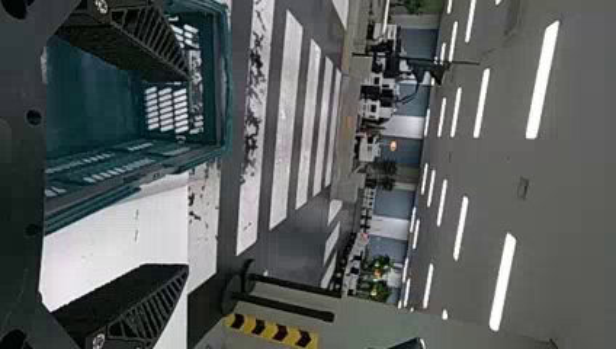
How far is the ceiling at pixel (567, 211) away from the spot at (387, 160)? Reply in plain English.
Just about 11.60m.
The ceiling at pixel (567, 211) further away than the spot at (368, 214)? Reply YES or NO.
NO.
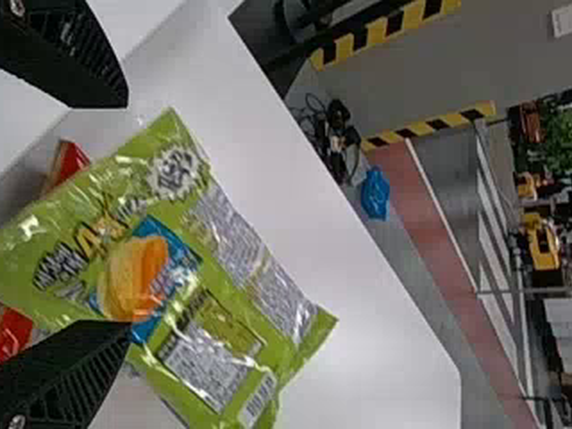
How far is the side counter at pixel (376, 331) away from the spot at (569, 306)? Reply in plain English.
Just about 7.56m.
The spot at (451, 226) further away than the side counter at pixel (376, 331)? Reply YES or NO.
YES.
